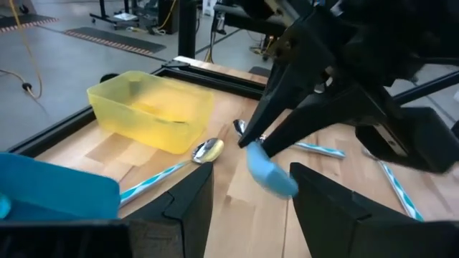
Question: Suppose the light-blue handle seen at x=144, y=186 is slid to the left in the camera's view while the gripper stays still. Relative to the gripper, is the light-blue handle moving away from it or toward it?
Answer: away from it

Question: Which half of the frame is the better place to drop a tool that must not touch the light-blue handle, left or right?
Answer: right

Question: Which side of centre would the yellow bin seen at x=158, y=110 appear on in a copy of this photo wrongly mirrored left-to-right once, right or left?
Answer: right

